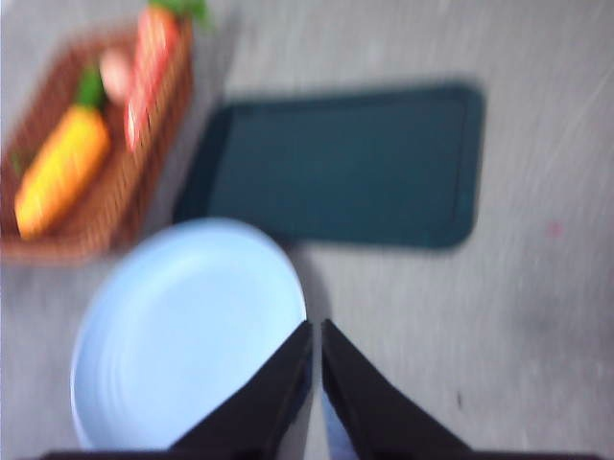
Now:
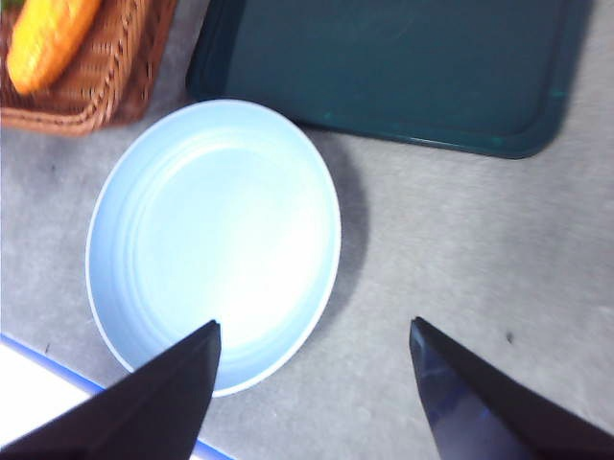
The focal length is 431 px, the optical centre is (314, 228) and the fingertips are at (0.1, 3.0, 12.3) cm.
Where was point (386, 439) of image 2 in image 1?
out of view
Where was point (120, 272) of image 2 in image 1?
[103, 380]
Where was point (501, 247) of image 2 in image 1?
[441, 323]
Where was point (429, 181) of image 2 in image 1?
[377, 276]
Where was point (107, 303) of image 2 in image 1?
[89, 412]
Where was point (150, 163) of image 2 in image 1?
[137, 280]
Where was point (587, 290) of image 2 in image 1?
[515, 350]
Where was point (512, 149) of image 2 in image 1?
[439, 242]
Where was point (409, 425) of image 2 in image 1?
out of view
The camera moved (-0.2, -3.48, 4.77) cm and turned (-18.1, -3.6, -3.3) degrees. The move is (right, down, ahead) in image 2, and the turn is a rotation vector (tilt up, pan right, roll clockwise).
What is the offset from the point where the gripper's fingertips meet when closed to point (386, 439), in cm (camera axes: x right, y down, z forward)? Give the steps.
Same point in image 1: out of view, so can't triangulate
Depth by eye ≈ 24.6 cm
Right of the camera ≈ 4.0 cm
Down from the camera ≈ 11.9 cm
From the fingertips = (right, down, depth) - fingertips = (4.0, 11.9, 24.6) - (0.1, 3.0, 12.3) = (3.9, 8.9, 12.3) cm
Between the fingers? no
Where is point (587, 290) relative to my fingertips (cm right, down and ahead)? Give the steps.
Same point in image 1: (515, 350)
Lens distortion: small
Without the rotation = (515, 350) rotated by (18.1, 3.6, 3.3) degrees = (536, 224)
Disparity in y = 224 - 290 = -66 px
Pixels from centre = 224 - 228 = -4 px
Depth = (focal length · move down - pixels from centre · move ahead) / disparity = (431 · (-3.48) - (-4) · 4.77) / (-66) = (-1499.88 - (-19.08)) / (-66) = -1480.8 / (-66) = 22.4 cm
Right of the camera = (x - centre x) · depth / focal length = (587 - 314) · 22.4 / 431 = 14.2 cm
Down from the camera = (y - centre y) · depth / focal length = (290 - 228) · 22.4 / 431 = 3.2 cm
From the fingertips = (right, down, depth) - fingertips = (14.2, 3.2, 22.4) - (0.1, 3.0, 12.3) = (14.1, 0.2, 10.1) cm
Between the fingers? no
